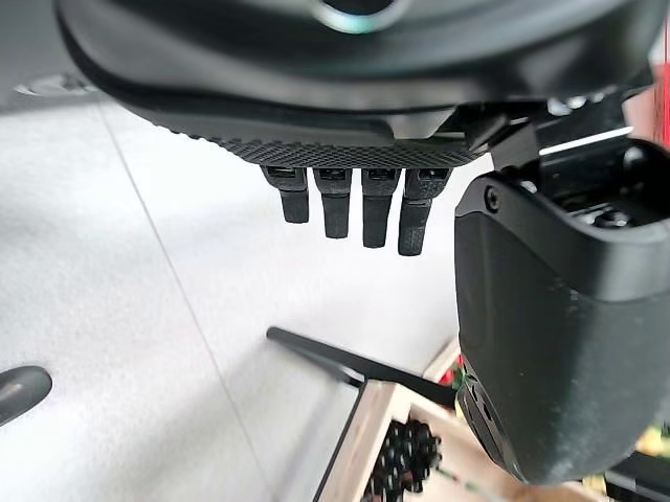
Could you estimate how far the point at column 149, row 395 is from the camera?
~20.9 in.
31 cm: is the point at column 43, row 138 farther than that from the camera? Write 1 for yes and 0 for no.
1
